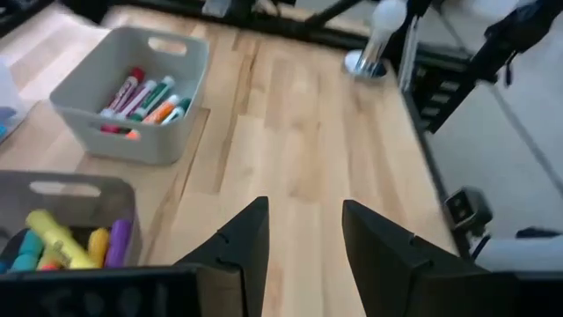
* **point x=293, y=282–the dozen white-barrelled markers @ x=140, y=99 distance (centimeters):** 38.6
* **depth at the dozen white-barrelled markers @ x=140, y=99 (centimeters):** 48.5
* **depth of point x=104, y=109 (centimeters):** 43.8
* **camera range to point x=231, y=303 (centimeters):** 5.4
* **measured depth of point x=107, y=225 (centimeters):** 34.5
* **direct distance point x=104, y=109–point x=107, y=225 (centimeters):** 19.5
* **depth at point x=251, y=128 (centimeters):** 54.8
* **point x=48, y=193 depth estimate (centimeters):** 31.4
